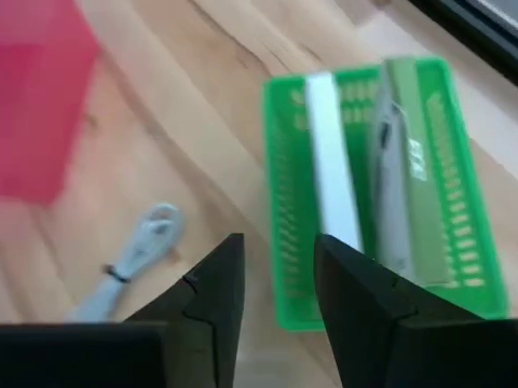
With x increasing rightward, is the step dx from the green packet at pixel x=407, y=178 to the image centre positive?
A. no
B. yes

A.

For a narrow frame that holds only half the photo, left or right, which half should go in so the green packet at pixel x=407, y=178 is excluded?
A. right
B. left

B.

